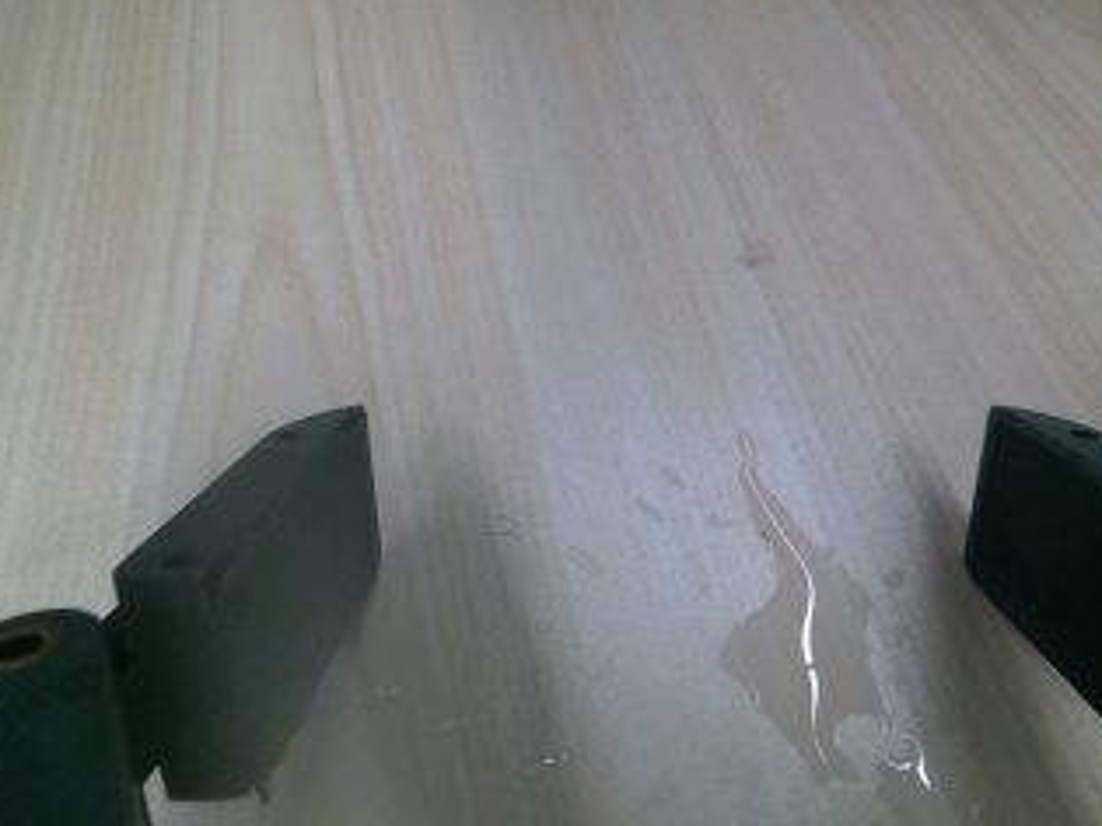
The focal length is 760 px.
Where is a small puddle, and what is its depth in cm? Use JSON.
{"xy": [792, 656], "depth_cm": 9.6}
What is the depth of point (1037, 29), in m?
0.156
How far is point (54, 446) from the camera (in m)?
0.111
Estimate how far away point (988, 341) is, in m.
0.119
